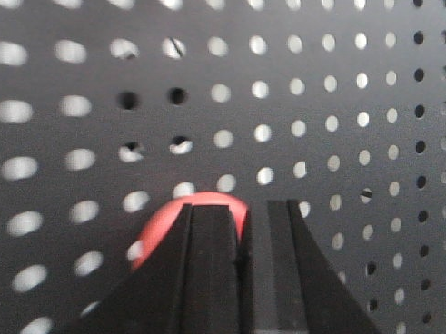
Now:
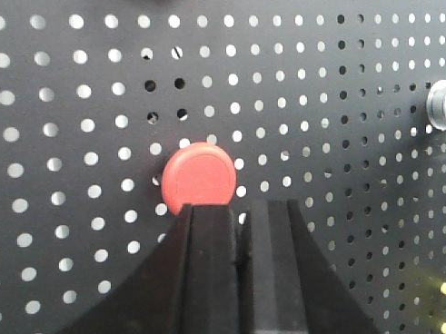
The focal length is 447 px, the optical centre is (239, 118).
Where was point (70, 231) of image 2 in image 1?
out of view
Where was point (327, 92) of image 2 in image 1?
[397, 107]
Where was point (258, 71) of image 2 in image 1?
[298, 76]
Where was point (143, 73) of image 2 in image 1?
[119, 81]
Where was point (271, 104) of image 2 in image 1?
[316, 127]
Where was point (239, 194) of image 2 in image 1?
hidden
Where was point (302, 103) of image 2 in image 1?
[362, 123]
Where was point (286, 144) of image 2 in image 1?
[338, 186]
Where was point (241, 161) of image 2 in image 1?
hidden
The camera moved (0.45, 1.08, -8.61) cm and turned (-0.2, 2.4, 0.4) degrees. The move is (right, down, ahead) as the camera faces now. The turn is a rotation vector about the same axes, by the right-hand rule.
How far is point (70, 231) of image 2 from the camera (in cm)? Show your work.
Same point in image 1: out of view, so can't triangulate
Depth by eye ≈ 21.4 cm
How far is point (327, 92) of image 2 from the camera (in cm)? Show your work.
Same point in image 1: (397, 107)
Lens distortion: small
Corrected for the turn = (397, 107) rotated by (0.2, -2.4, -0.4) degrees = (376, 105)
Parallax in x = 376 - 327 = 49 px
Pixels from centre = 376 - 239 = 137 px
Depth = (focal length · move right - pixels from centre · move ahead) / parallax = (447 · 0.45 - 137 · (-8.61)) / 49 = (201.15 - (-1179.57)) / 49 = 1380.72 / 49 = 28.2 cm
